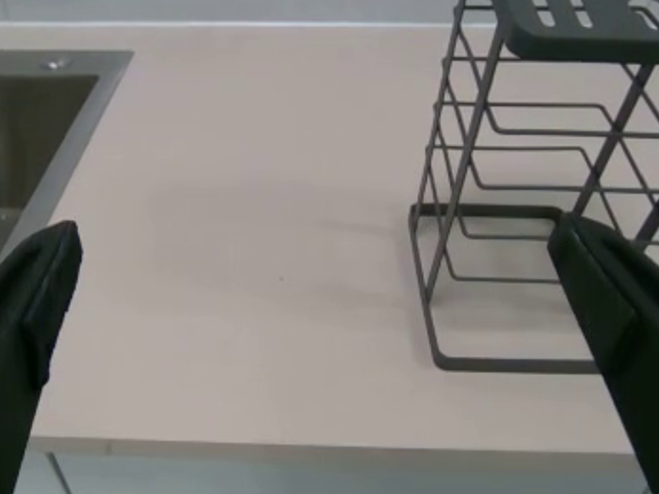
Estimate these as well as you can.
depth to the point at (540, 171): 53.1 cm
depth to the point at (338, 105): 60.8 cm
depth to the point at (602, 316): 11.4 cm
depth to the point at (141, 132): 55.3 cm
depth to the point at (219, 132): 55.8 cm
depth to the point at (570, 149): 55.8 cm
